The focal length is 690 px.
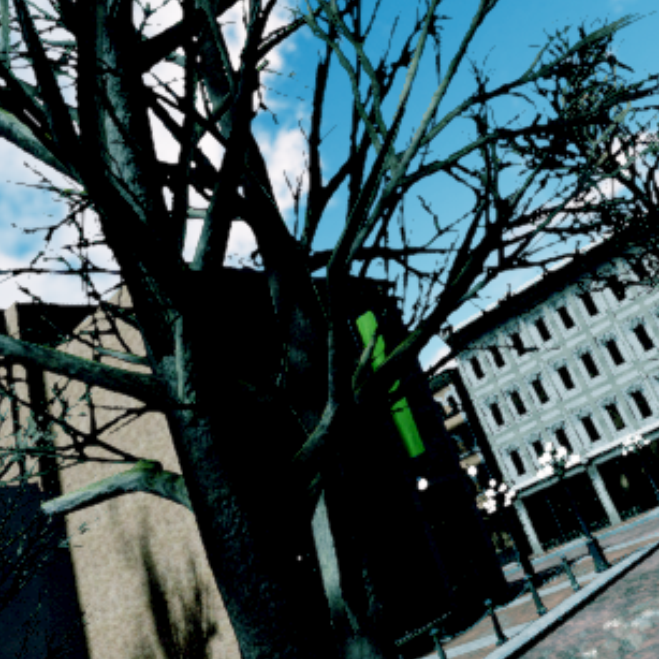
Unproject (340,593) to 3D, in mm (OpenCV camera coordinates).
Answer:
(65, 1026, 2913)

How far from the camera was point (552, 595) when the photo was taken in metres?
19.3

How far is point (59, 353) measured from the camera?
7.68 ft

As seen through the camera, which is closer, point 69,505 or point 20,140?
point 20,140

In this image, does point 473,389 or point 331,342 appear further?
point 473,389

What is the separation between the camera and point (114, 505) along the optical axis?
20.1 metres

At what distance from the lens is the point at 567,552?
1320 inches

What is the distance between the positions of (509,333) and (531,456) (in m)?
7.08

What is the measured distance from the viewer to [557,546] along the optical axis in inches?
1519

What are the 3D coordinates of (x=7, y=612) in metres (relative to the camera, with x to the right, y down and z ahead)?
(-8.05, 7.04, 19.88)

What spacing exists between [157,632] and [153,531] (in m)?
2.31

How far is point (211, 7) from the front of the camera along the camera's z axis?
67.0 inches

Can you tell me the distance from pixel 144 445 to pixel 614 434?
26.4 meters

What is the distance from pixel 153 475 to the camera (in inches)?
108

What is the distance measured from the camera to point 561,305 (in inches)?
1512

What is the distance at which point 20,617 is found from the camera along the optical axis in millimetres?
20033

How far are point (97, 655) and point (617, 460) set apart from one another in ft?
87.4

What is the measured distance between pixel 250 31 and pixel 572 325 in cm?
3895

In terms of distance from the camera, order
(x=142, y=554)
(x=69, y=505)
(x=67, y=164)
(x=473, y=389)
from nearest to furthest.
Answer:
(x=67, y=164)
(x=69, y=505)
(x=142, y=554)
(x=473, y=389)

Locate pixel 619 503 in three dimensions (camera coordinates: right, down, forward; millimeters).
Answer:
(15425, 9009, 36192)

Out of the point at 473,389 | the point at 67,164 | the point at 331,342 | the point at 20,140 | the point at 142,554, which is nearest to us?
the point at 67,164

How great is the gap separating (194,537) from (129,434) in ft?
12.0

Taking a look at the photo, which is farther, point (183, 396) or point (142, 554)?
point (142, 554)
